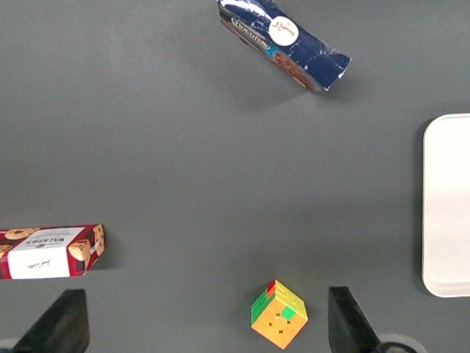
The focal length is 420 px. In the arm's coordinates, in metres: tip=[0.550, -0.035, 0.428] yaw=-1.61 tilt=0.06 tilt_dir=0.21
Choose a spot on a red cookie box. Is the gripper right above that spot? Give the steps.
Red cookie box: at (29, 252)
Going straight down, the gripper lands at: (228, 161)
Gap right in the picture ≈ -0.225 m
Gap up in the picture ≈ -0.088 m
Picture right, in the arm's axes = (cos(yaw), sin(yaw)) = (cos(-1.61), sin(-1.61)) = (-0.039, -0.999)
Picture up, in the arm's axes = (-sin(yaw), cos(yaw)) = (0.999, -0.039)
Move = gap right × picture right + gap up × picture up = -0.225 × (-0.039, -0.999) + (-0.088) × (0.999, -0.039) = (-0.079, 0.228) m
Goal = tip + move = (0.550, -0.035) + (-0.079, 0.228) = (0.471, 0.193) m
Distance to move = √((-0.079)² + 0.228²) = 0.241 m
Lined up (within 0.02 m)? 0.241 ≥ 0.02, so no
